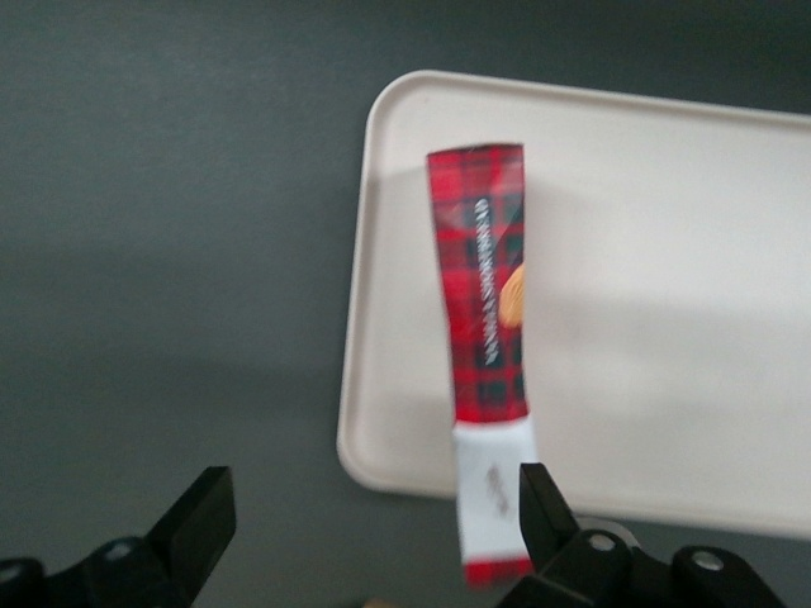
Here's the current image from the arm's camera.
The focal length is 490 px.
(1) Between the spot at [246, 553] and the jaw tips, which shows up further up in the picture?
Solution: The jaw tips.
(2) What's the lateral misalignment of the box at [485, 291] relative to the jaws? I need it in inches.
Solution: 1.7 inches right.
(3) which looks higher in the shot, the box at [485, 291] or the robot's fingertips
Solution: The box at [485, 291].
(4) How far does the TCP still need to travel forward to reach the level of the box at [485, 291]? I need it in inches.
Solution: ~2.0 inches.
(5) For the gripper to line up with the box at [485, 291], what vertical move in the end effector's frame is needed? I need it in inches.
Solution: 2.1 inches up.
